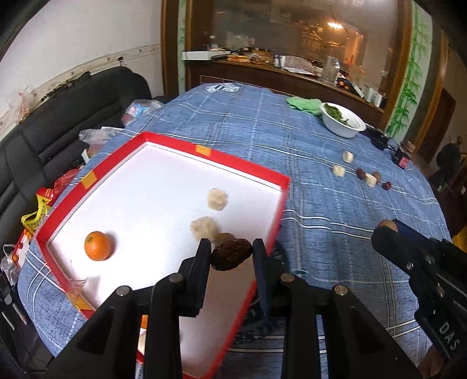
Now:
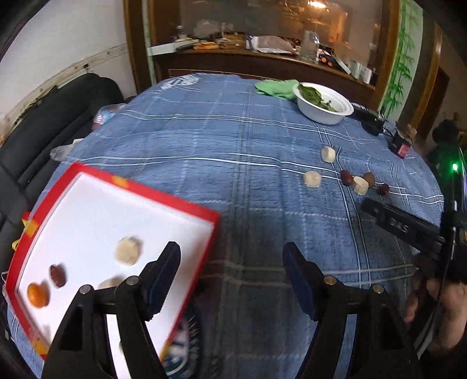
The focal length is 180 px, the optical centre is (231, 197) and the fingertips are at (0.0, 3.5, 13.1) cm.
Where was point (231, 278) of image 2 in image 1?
[297, 221]
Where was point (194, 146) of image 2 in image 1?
[252, 138]
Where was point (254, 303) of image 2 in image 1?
[313, 239]
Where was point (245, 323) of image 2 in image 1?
[311, 252]
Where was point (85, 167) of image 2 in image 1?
[158, 136]
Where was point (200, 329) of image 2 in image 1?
[283, 252]
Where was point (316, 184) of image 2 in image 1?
[341, 174]
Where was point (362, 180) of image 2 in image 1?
[372, 176]
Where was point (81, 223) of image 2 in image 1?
[156, 180]
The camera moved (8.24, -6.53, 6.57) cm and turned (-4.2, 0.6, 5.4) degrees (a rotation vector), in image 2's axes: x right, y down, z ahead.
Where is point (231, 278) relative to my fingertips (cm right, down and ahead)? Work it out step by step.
Match in image 1: (297, 221)
Lens distortion: small
With the camera's turn undone = (297, 221) rotated by (4.2, -0.6, -5.4) degrees = (296, 201)
Shift in y = 201 - 278 = -77 px
Pixels from centre = 201 - 197 = 4 px
Depth = (focal length × move down - pixels from centre × move ahead) / shift = (180 × (-6.53) - 4 × 6.57) / (-77) = (-1175.4 - 26.28) / (-77) = -1201.68 / (-77) = 15.6 cm
Right of the camera ≈ -0.1 cm
Down from the camera ≈ 7.6 cm
Offset = (right, down, depth) - fingertips = (-0.1, 7.6, 15.6) - (0.0, 3.5, 13.1) = (-0.1, 4.1, 2.5) cm
Would closing now pinch that exact spot? no
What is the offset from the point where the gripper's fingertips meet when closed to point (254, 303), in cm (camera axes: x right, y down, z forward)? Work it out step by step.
Match in image 1: (313, 239)
Lens distortion: too large to triangulate
Estimated depth ≈ 13.8 cm
Right of the camera ≈ 2.0 cm
Down from the camera ≈ 9.4 cm
Offset = (right, down, depth) - fingertips = (2.0, 9.4, 13.8) - (0.0, 3.5, 13.1) = (2.0, 5.9, 0.7) cm
Would closing now pinch that exact spot? no
